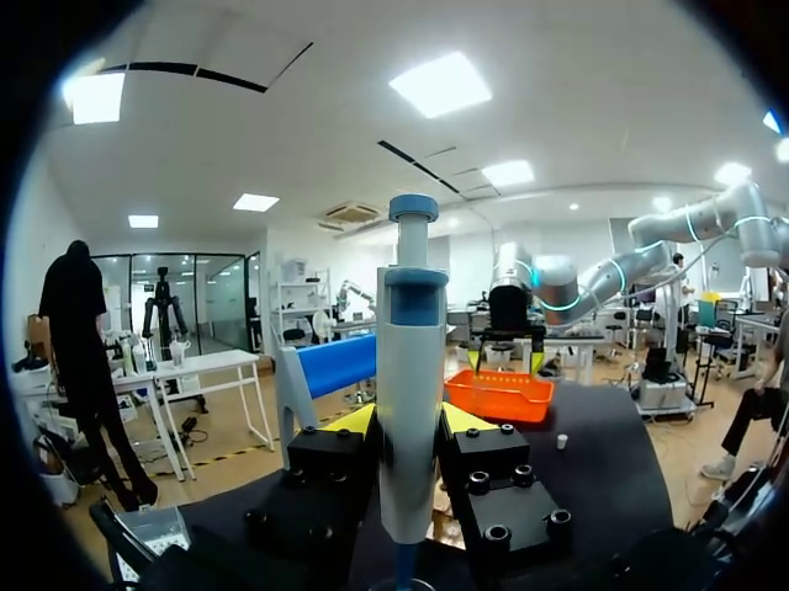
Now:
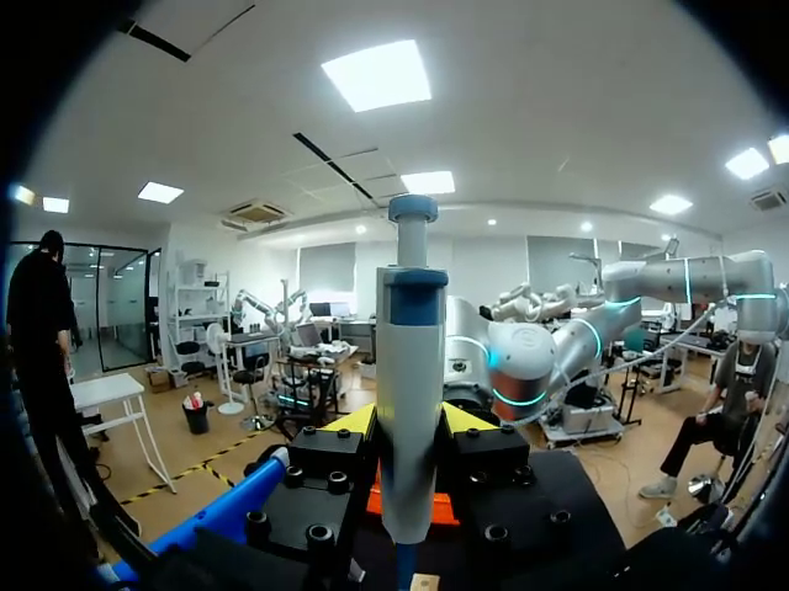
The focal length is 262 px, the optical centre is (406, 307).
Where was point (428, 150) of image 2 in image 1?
[501, 143]
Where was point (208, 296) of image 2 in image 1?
[310, 291]
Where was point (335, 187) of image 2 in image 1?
[424, 185]
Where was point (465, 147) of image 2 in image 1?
[532, 136]
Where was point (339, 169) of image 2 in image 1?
[425, 168]
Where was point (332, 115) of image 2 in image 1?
[408, 122]
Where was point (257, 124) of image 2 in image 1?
[342, 137]
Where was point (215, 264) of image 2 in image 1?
[315, 262]
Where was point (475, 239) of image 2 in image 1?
[561, 225]
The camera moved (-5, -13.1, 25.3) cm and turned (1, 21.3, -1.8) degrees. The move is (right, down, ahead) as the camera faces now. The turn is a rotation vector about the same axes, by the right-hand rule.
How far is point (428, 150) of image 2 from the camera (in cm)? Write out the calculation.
Same point in image 1: (501, 143)
Lens distortion: too large to triangulate
Depth by eye ≈ 218.3 cm
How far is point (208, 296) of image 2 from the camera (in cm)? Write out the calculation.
Same point in image 1: (310, 291)
Lens distortion: too large to triangulate
Depth by eye ≈ 381.2 cm
